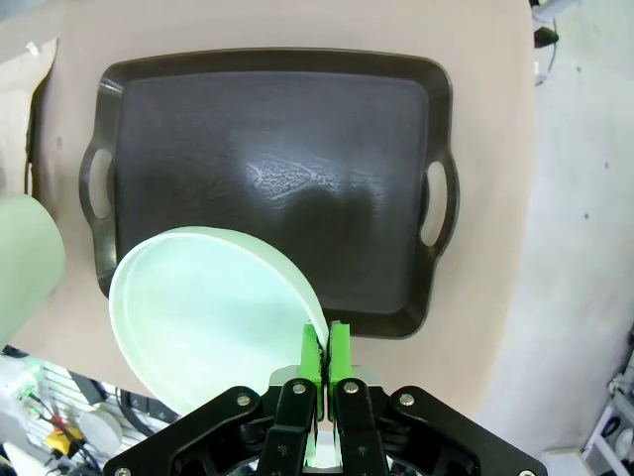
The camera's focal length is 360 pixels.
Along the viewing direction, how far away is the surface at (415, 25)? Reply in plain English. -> 32.3 cm or so.
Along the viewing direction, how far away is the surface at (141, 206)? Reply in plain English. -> 38.8 cm or so.
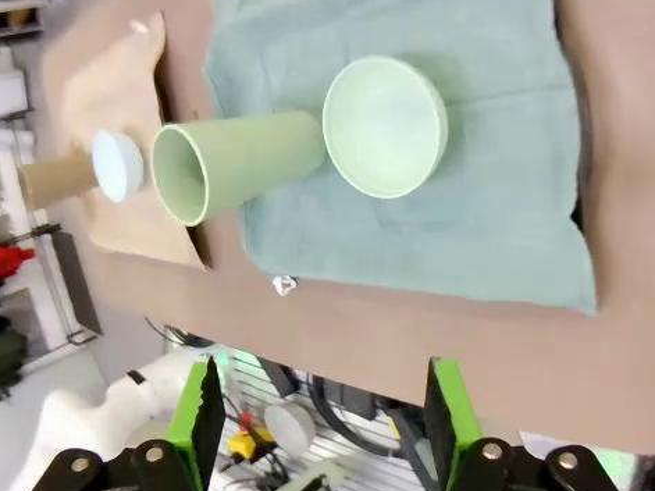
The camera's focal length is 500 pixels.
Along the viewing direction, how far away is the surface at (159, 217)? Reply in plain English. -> 77.3 cm or so.
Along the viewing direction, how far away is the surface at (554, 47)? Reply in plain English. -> 32.3 cm or so.
